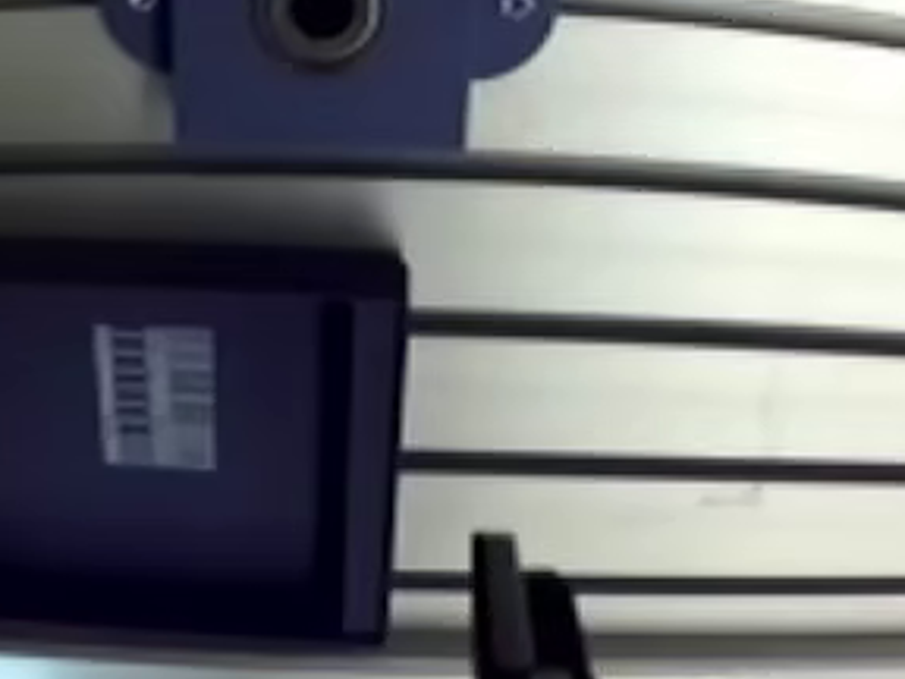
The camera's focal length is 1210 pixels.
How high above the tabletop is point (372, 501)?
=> Its height is 1.2 inches.
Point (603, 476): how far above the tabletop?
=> Its height is 0.0 inches.
